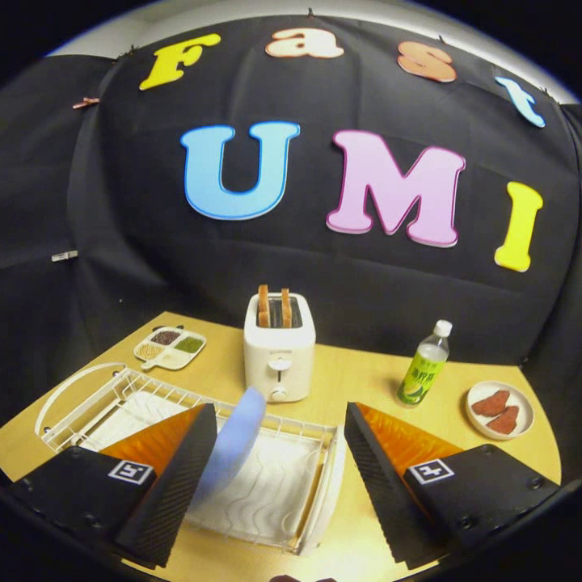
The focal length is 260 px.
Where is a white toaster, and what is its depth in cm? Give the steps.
Location: (277, 346)
Endpoints: (244, 347), (314, 347)
Span in pixels = 314 - 244 = 70 px
True span ~ 11.1 cm
Depth = focal length * true span / span in pixels = 260 * 11.1 / 70 = 41.2 cm
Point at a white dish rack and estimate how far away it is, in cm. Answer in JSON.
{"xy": [292, 447], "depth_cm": 36.2}
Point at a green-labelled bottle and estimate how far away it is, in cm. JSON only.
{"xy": [432, 352], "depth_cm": 39.8}
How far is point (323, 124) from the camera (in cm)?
49.8
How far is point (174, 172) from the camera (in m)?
0.597
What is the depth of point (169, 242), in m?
0.686
